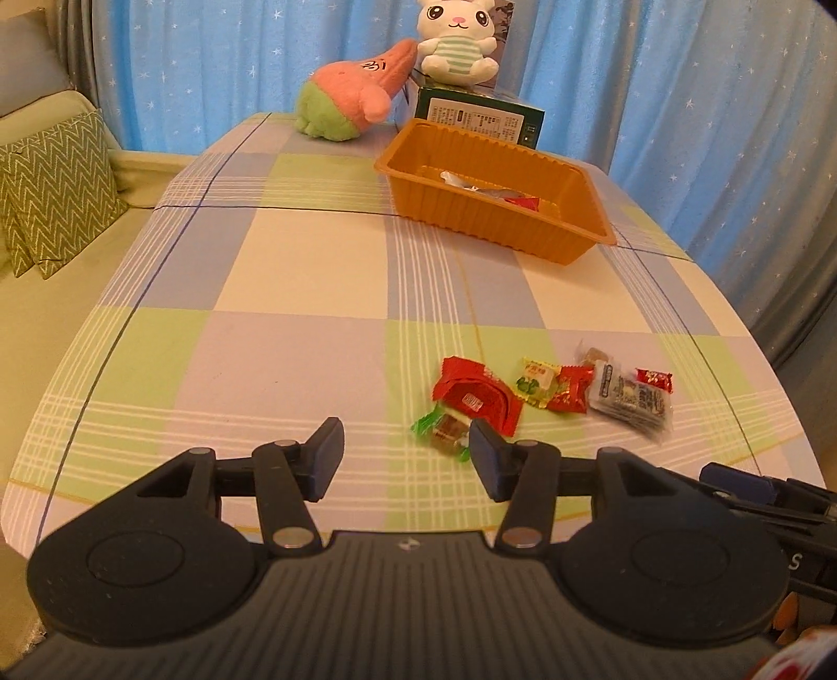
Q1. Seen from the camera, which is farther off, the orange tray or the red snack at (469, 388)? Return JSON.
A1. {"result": "orange tray"}

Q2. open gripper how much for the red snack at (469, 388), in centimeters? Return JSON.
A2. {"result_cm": 3.4}

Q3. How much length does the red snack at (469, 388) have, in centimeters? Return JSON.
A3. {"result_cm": 6.3}

